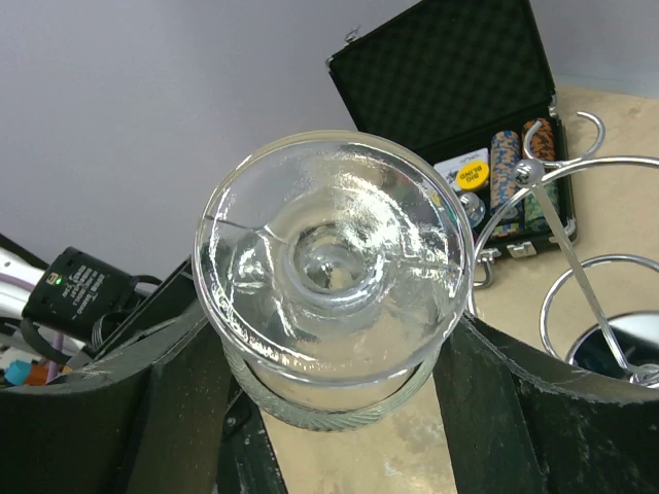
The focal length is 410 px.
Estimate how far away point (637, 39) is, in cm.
51.2
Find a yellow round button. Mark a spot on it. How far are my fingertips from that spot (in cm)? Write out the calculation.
Where the fingertips would meet: at (333, 302), depth ≈ 14.9 cm
Yellow round button: at (472, 177), depth ≈ 58.9 cm
Forward = object depth − fingertip depth = 58.9 − 14.9 = 44.0 cm
Right of the fingertips ≈ 19.7 cm
Down from the fingertips ≈ -12.8 cm
Distance = √(forward² + right² + down²) = √(44.0² + 19.7² + (-12.8)²) = 49.9 cm
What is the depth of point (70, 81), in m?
0.673
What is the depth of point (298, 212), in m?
0.100
